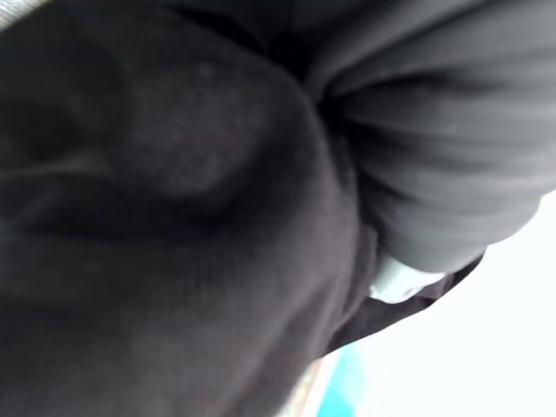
Depth reading at the point at x=69, y=127?
[A] 5.5 in [B] 2.5 in
B
How far away from the viewer does the point at x=412, y=190 sit?
[A] 1.3 in [B] 6.4 in [C] 2.9 in [D] 0.6 in
C
Along the viewing direction, how far away is the point at x=128, y=110?
[A] 2.5 in [B] 1.4 in
A
